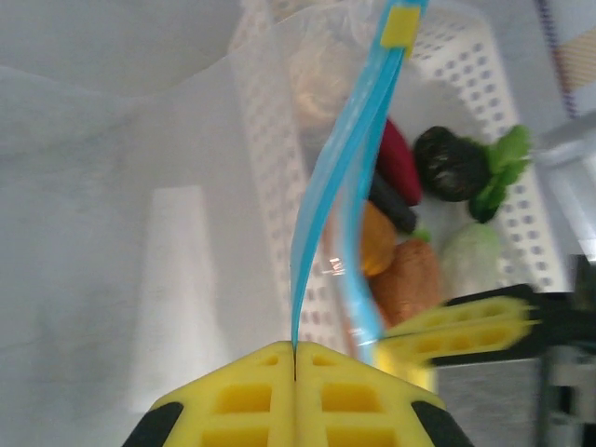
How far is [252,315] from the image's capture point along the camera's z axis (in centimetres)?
26.5

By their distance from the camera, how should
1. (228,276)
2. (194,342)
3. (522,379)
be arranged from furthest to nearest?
(228,276) > (194,342) > (522,379)

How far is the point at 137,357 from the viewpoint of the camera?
0.735 feet

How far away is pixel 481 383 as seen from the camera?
4.61 inches

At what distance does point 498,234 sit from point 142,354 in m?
0.347

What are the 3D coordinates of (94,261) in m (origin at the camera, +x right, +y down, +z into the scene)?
(-0.122, 0.023, 0.224)

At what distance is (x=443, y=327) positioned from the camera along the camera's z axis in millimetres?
150

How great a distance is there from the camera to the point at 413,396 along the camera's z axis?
0.065m

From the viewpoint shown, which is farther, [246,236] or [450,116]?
[450,116]

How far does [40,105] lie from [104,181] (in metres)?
0.059

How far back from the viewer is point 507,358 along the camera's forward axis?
113mm

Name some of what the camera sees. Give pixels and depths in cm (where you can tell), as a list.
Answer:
- dark purple eggplant [392, 204]: 31.1 cm
- white radish [477, 261]: 32.7 cm
- light-blue zipper [321, 196]

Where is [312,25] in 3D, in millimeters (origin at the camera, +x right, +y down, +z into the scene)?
(15, -149, 272)

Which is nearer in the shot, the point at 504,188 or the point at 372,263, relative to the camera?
the point at 372,263

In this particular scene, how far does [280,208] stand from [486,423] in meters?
0.184

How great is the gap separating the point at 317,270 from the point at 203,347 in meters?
0.097

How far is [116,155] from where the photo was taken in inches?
9.57

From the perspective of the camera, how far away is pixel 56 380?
0.665ft
